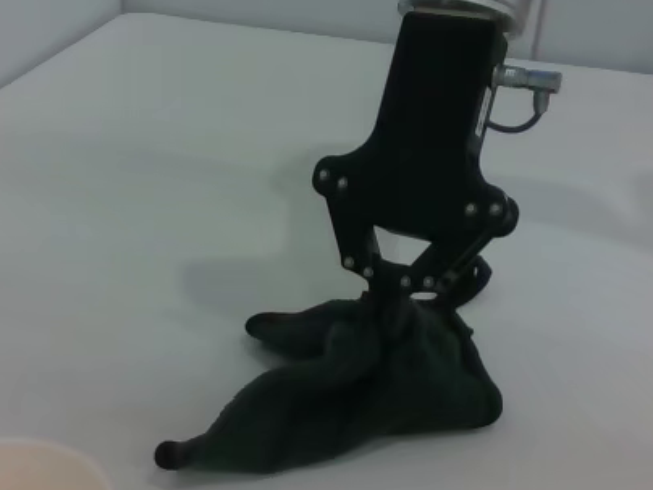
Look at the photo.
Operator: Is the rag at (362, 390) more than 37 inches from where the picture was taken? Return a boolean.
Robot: False
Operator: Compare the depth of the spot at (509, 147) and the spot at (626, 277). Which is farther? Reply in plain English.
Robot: For the spot at (509, 147) versus the spot at (626, 277), the deeper object is the spot at (509, 147).
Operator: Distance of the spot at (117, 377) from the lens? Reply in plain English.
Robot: From where the picture was taken, the spot at (117, 377) is about 18.2 inches away.
